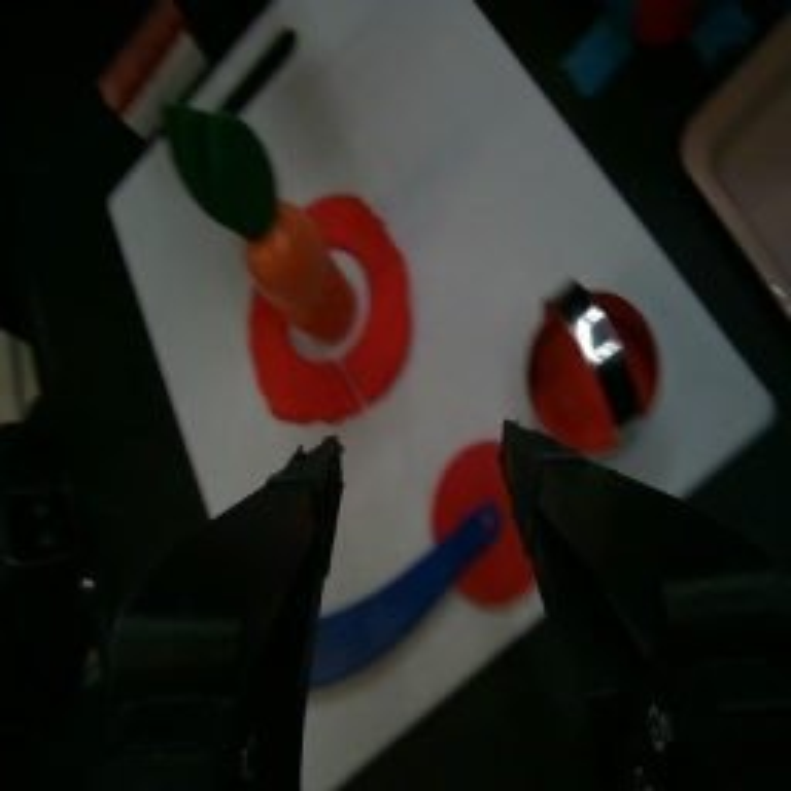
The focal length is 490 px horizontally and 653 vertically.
estimated depth of the carrot: 0.240 m
the carrot real width: 0.037 m
estimated 3D distance, the carrot seen at [295, 264] to the cutting board seen at [588, 220]: 0.156 m
the carrot len: 0.074 m
distance from camera to the cutting board: 0.259 m
